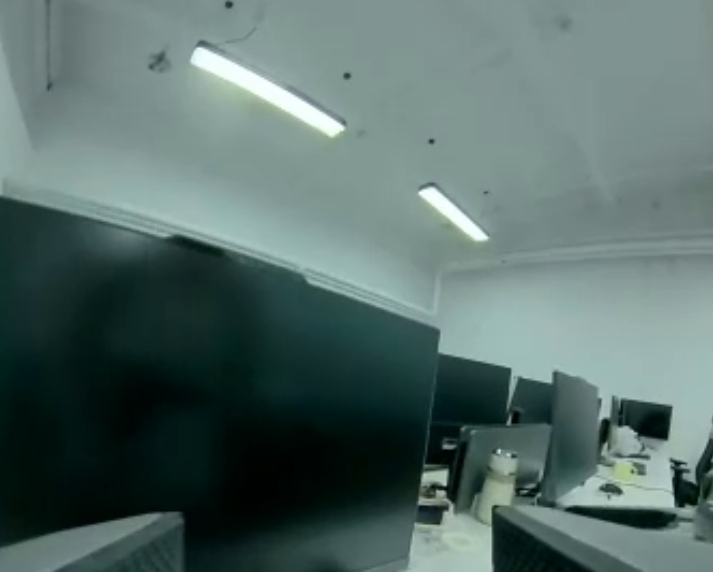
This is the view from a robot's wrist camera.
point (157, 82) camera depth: 251.4 centimeters.
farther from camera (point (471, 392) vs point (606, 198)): Point (606, 198).
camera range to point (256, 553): 22.0 centimeters.
